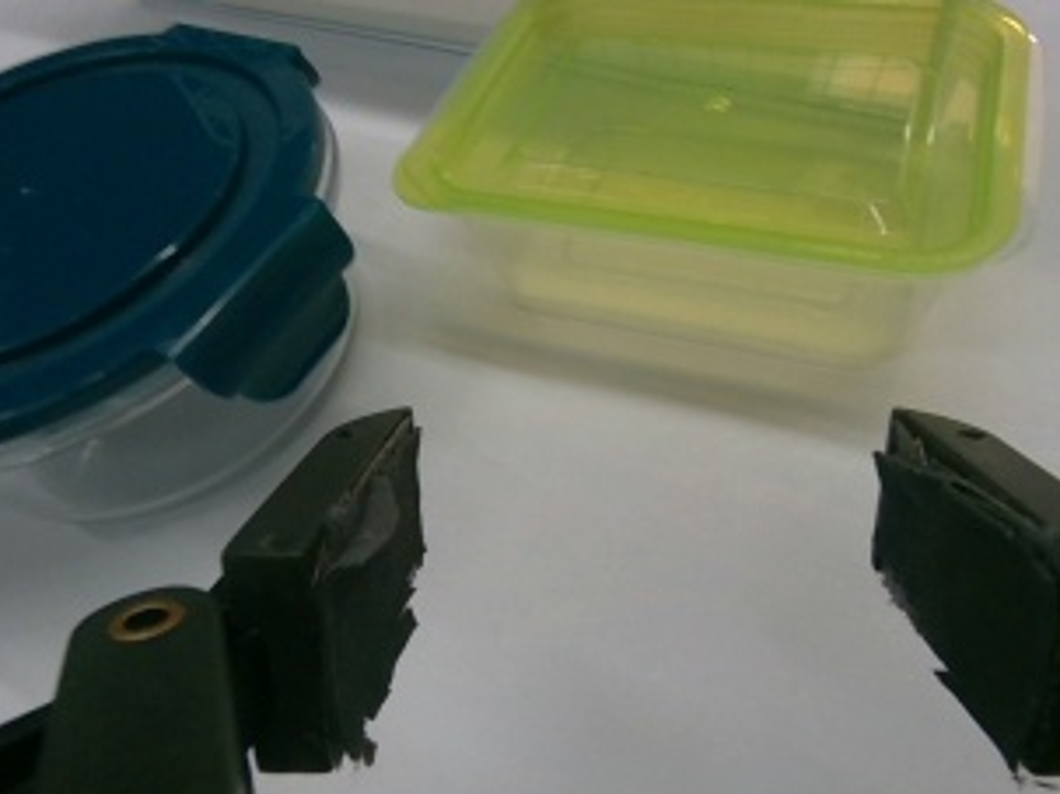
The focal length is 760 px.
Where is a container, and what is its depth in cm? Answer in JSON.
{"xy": [729, 169], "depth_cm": 25.9}
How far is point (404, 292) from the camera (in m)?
0.249
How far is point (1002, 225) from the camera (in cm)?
16.3
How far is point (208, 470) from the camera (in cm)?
21.9
